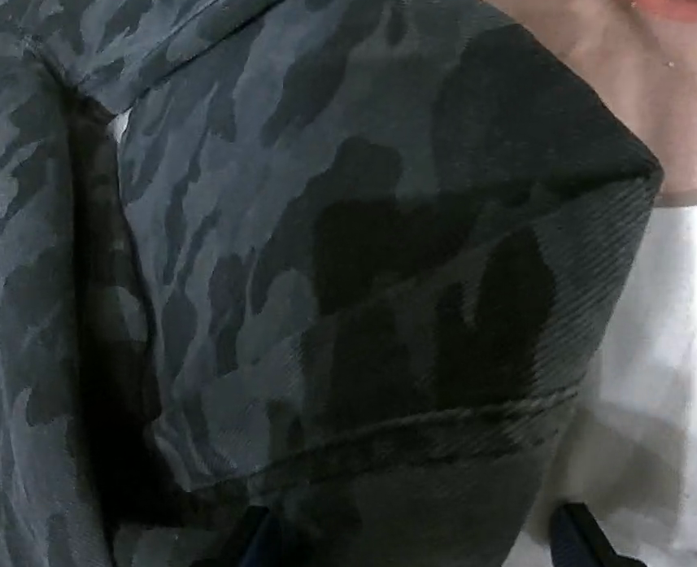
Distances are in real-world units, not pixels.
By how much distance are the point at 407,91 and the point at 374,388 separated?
6.6 centimetres

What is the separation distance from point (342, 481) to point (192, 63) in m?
0.157

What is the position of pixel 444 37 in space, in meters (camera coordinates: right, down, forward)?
(0.020, -0.059, 0.105)

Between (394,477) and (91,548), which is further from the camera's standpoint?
(91,548)

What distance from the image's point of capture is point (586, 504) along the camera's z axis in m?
0.099

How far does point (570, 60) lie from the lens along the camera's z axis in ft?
0.363

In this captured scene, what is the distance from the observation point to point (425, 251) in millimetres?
97

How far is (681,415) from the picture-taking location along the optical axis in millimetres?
85

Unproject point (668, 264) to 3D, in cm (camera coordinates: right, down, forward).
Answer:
(6.7, -0.7, 9.1)

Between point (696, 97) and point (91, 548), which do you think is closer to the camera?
point (696, 97)

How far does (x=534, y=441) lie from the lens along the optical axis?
83 mm

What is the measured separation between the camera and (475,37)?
100mm

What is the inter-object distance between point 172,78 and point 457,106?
13.1 cm

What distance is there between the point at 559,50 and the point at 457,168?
53mm

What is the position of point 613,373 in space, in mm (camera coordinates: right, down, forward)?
(59, 19, 99)

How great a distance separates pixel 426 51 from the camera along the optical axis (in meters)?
0.107

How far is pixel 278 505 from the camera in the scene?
110 mm

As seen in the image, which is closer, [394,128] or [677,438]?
[677,438]

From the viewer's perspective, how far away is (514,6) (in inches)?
4.74

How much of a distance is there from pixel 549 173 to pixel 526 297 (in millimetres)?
24

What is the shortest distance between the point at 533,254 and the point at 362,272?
0.121 ft
